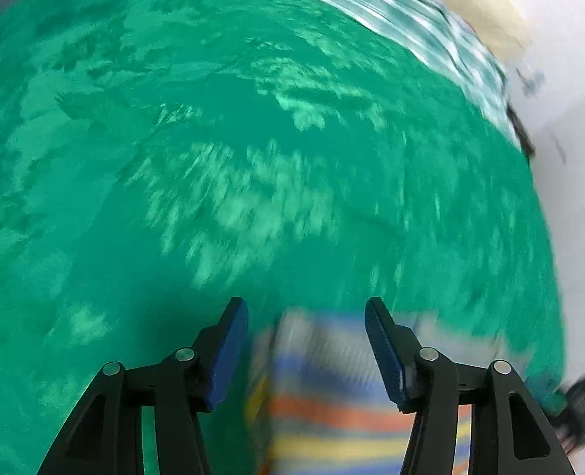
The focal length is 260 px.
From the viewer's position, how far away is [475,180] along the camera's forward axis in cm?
33.6

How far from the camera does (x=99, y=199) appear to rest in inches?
5.61

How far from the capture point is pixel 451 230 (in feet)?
0.849

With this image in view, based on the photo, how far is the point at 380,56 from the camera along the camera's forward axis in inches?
15.43

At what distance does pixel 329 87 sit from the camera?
0.901ft

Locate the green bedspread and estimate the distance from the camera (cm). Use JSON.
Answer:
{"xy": [222, 145], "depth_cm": 19.2}

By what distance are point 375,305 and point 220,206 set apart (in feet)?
0.395

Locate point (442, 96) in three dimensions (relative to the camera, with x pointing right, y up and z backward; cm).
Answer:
(31.7, 30.2, -43.5)

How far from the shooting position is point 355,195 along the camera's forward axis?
0.223 metres

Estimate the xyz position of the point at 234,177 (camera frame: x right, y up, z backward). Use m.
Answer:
(-0.043, 0.044, -0.187)

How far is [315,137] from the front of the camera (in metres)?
0.232

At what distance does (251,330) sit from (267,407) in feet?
0.162

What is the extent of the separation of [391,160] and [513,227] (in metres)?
0.304

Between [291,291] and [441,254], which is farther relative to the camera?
[441,254]

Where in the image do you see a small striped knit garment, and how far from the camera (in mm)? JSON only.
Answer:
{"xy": [333, 417], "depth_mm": 139}

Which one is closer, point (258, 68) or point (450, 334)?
point (450, 334)

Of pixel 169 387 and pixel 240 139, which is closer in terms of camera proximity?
pixel 169 387

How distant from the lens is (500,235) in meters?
0.310

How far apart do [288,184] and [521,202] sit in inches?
21.63
